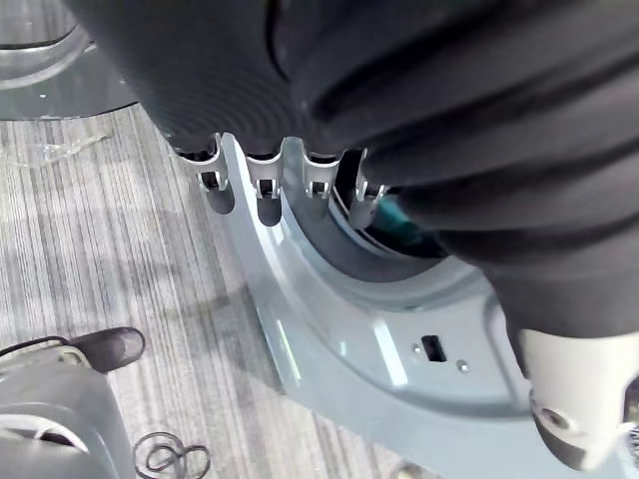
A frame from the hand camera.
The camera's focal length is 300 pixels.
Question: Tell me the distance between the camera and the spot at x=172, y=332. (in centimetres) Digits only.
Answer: 52.8

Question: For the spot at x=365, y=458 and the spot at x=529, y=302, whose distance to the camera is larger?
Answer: spot at x=365, y=458

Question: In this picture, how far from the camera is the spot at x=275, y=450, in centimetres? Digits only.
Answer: 55.4

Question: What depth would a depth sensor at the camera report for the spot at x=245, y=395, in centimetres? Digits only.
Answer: 55.1

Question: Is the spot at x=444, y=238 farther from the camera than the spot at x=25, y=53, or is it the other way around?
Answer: spot at x=25, y=53

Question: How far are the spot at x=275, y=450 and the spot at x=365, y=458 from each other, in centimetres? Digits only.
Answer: 19.2

